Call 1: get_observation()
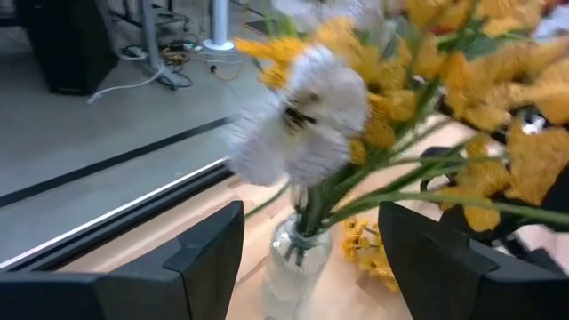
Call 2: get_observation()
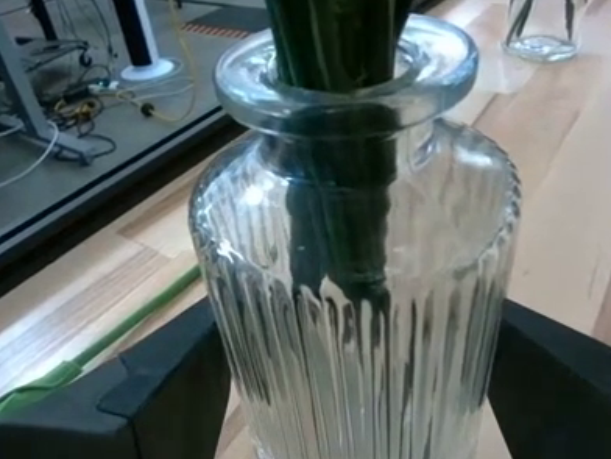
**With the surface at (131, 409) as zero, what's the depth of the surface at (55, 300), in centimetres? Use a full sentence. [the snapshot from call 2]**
Depth-wise, the surface at (55, 300) exceeds the surface at (131, 409) by 16.7 cm.

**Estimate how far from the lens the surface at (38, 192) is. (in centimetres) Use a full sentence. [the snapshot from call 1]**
The depth of the surface at (38, 192) is 134.4 cm.

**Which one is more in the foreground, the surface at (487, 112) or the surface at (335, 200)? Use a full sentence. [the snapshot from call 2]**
The surface at (487, 112) and the surface at (335, 200) differ in depth, and the closer of them is the surface at (335, 200).

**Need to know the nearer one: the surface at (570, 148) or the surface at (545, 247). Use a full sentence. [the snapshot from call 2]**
Looking at the surface at (570, 148) and the surface at (545, 247), the camera sits closer to the surface at (545, 247).

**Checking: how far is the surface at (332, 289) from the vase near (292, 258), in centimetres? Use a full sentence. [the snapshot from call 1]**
Measured point to point, the surface at (332, 289) and the vase near (292, 258) are 13.2 cm apart.

